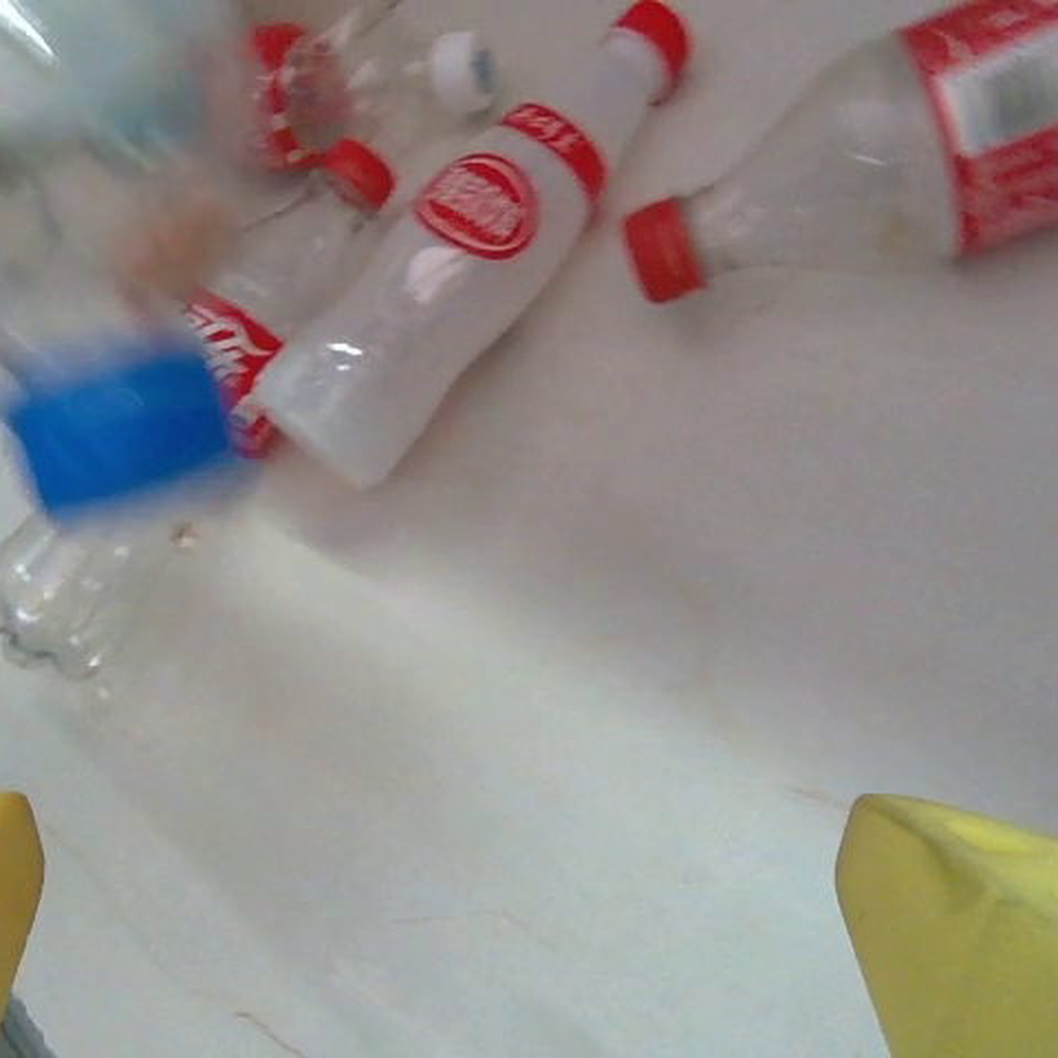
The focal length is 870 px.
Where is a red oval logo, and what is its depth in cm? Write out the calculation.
Location: (479, 203)
Endpoints: (436, 179), (536, 229)
Size in the image = √((536 − 436)² + (229 − 179)²) = 112 px
Actual size ≈ 3.9 cm
Depth = focal length × actual size ÷ size in the image = 870 × 3.9 ÷ 112 = 30.3 cm
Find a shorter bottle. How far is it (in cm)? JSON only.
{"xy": [968, 131], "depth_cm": 20.9}
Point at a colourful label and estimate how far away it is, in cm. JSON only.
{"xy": [1032, 78], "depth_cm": 20.3}
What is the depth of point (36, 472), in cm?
11.7
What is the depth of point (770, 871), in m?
0.220
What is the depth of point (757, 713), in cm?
23.5
